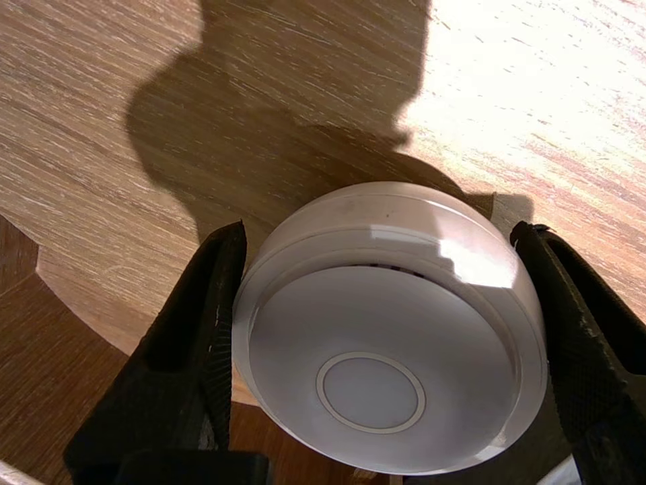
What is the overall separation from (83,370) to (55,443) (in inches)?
2.00

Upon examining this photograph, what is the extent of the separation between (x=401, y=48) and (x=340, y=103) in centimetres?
2.2

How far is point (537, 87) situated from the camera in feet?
0.366

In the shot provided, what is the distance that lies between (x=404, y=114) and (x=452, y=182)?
24mm

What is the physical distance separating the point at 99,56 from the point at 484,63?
0.110 meters

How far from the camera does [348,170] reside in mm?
131

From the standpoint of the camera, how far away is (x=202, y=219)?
147 mm

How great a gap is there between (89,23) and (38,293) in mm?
243

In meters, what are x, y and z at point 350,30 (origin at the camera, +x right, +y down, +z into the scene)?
(0.007, -0.056, 0.114)

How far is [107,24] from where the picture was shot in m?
0.125

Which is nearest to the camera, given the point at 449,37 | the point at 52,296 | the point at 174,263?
the point at 449,37

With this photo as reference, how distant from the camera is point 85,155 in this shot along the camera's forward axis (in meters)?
0.142

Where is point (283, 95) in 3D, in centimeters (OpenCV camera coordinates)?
(-1.1, -4.2, 12.5)

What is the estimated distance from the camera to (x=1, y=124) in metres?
0.143

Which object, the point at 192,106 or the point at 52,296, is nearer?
the point at 192,106

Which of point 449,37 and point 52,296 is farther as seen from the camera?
point 52,296

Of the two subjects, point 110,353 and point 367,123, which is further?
point 110,353

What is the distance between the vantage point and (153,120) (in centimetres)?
13.5

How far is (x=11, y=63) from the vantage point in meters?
0.134

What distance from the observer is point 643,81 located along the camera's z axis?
0.107m

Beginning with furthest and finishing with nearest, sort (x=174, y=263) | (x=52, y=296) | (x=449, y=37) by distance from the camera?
1. (x=52, y=296)
2. (x=174, y=263)
3. (x=449, y=37)

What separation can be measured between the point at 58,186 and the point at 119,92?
0.043 m

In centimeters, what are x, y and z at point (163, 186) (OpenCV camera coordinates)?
(-5.3, -1.8, 14.4)
